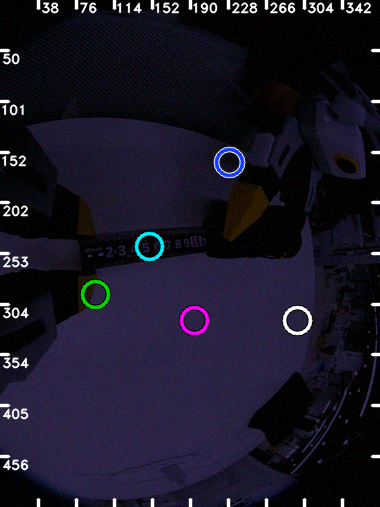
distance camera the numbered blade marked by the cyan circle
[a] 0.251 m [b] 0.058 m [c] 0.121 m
[c] 0.121 m
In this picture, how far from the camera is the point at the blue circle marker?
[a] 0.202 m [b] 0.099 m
[a] 0.202 m
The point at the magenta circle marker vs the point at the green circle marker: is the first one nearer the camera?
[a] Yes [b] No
[b] No
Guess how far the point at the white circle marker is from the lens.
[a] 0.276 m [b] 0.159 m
[a] 0.276 m
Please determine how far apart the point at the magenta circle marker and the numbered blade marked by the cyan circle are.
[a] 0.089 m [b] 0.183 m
[a] 0.089 m
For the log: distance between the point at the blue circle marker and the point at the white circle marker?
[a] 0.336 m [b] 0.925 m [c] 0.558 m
[a] 0.336 m
